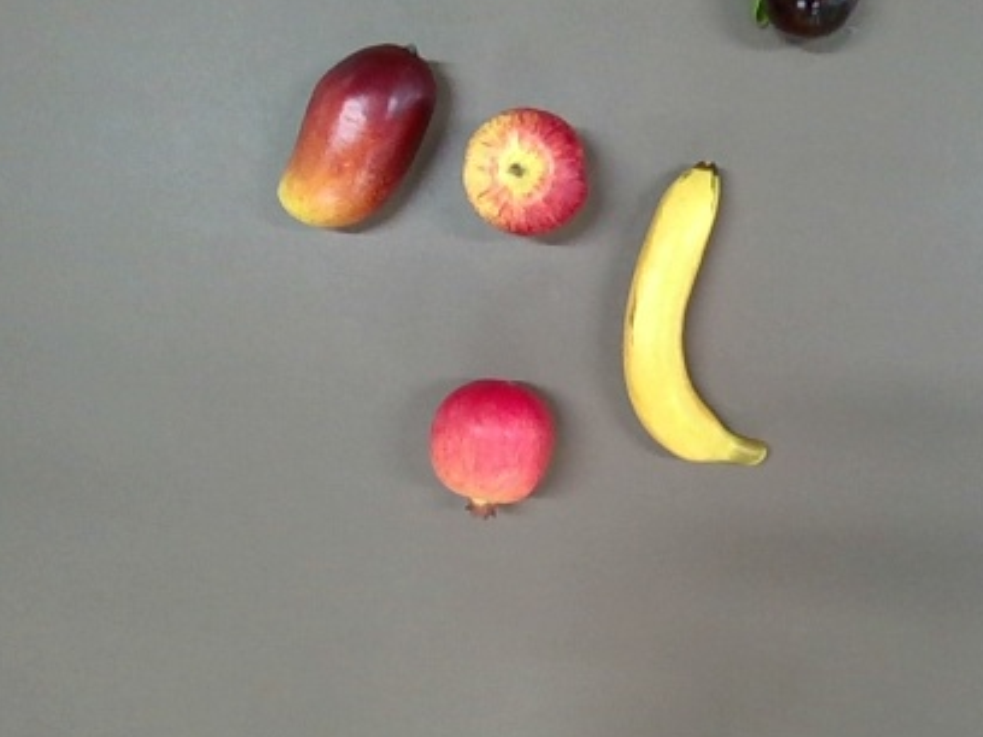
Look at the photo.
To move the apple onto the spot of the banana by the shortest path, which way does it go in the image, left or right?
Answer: right
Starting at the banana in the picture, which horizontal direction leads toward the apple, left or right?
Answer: left
